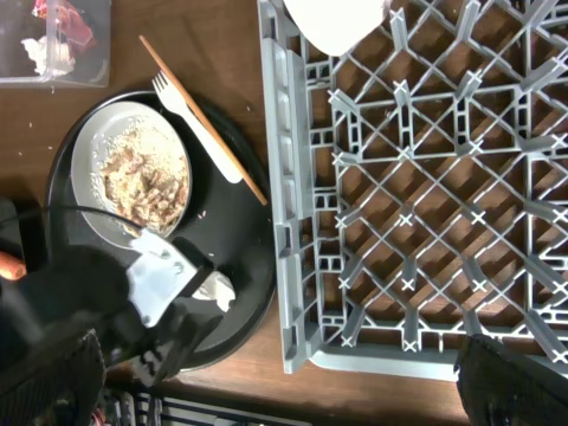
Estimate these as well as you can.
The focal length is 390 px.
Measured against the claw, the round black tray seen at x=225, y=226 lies left.
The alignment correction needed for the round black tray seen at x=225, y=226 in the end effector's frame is 7.0 cm left and 13.8 cm down.
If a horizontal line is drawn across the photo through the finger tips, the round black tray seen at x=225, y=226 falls above it.
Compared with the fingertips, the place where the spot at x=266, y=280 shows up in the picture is higher.
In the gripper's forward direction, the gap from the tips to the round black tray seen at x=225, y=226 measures 34.4 cm.
